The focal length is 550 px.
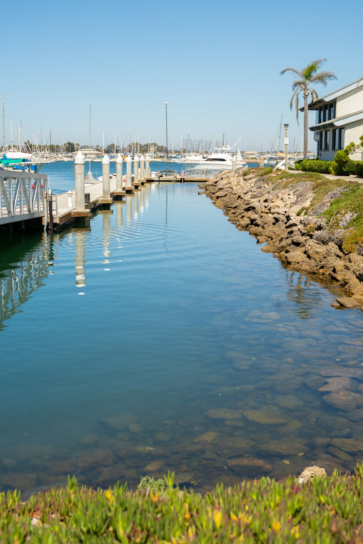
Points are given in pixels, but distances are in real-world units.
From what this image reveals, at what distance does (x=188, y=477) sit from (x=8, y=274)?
512 inches

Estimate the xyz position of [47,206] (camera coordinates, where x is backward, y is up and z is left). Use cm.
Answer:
(-2597, 308, 629)

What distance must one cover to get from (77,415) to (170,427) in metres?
1.42

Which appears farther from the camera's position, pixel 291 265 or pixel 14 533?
pixel 291 265

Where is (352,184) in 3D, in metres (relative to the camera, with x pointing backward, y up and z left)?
(-25.52, 4.03, -7.87)

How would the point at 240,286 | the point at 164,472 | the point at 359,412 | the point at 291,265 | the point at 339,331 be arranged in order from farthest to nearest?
the point at 291,265 → the point at 240,286 → the point at 339,331 → the point at 359,412 → the point at 164,472

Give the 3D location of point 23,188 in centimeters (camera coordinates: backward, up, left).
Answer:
(-2342, 357, 673)

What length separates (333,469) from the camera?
6.82 m

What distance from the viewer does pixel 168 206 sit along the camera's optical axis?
41394mm

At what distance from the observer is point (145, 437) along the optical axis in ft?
24.8

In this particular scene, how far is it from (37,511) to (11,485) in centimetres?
228

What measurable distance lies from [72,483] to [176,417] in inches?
143

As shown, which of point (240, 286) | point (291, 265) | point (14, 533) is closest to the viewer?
point (14, 533)

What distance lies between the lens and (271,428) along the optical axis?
7.86 meters

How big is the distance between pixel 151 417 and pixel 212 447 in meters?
1.16

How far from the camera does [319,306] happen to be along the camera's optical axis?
1438 cm

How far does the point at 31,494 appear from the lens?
583 centimetres

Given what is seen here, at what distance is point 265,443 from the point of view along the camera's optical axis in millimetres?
7406

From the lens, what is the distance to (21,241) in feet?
80.2

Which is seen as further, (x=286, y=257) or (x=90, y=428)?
(x=286, y=257)

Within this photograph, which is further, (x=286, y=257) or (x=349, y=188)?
(x=349, y=188)

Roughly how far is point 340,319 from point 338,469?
687cm

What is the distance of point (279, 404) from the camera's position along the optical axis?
8.62 m
